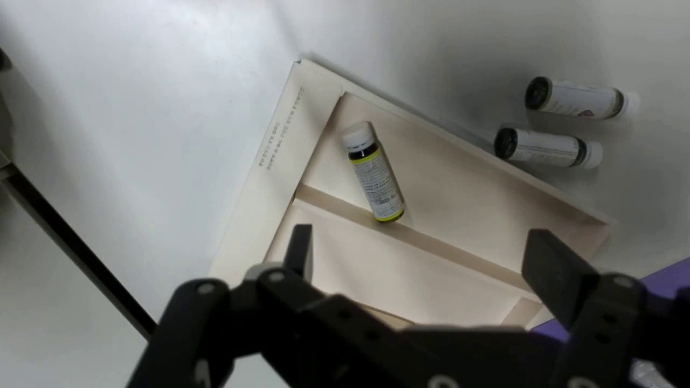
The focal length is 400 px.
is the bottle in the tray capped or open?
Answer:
it's capped.
Estimate the camera's range to the white-capped bottle @ (x=377, y=180). I need it in centimetres.
Answer:
29.2 centimeters.
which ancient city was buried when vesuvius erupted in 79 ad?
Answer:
pompeii
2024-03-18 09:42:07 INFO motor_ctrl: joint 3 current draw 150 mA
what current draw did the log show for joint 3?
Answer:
150 mA
Where along the depth axis is the worktop @ (x=172, y=102), counting from the camera (centimetres)?
Answer:
28.3 centimeters.
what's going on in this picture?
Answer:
a black gripper is over a pale divided tray holding a small dark bottle with a white cap, with two more little bottles lying on the white surface beside it.
